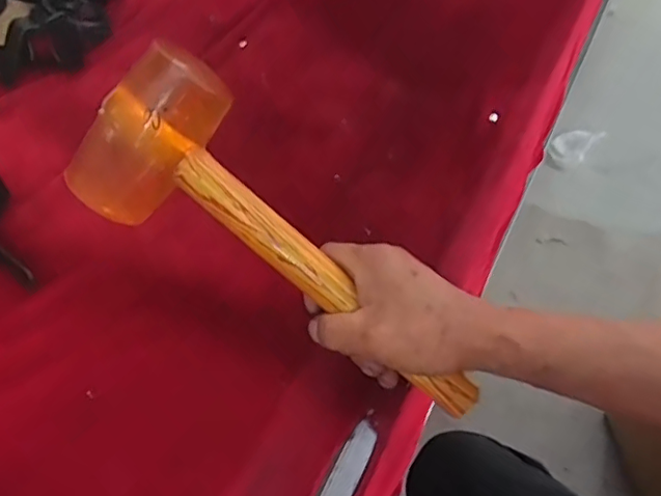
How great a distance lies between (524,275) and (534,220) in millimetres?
143

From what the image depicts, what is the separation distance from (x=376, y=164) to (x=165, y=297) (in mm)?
221

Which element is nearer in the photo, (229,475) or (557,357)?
(557,357)

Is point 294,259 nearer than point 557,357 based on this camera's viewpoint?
No

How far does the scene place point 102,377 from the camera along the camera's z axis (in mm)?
447

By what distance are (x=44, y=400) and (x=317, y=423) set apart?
201 mm

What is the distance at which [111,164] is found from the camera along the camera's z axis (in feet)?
1.346

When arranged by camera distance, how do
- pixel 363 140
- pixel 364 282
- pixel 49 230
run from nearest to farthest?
pixel 364 282 < pixel 49 230 < pixel 363 140

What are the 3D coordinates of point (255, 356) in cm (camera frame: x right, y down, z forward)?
(-5.5, 8.0, 44.7)

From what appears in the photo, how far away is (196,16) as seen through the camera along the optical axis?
68.9 centimetres

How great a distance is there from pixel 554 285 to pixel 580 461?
38.2 centimetres

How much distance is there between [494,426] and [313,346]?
73.5 cm

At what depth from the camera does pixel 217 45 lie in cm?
66.1

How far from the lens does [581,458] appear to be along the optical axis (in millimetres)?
1014

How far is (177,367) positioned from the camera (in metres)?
0.451

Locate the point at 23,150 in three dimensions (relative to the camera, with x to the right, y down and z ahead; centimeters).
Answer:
(-29.2, -9.2, 57.5)

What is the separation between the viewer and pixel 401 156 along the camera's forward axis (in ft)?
1.800

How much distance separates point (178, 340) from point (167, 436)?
6.9cm

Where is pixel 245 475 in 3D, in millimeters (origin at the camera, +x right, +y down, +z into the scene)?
(-58, 156, 414)

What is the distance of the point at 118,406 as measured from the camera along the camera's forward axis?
0.440 metres

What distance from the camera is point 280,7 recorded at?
0.697 meters

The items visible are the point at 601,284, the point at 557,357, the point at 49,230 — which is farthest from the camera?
the point at 601,284
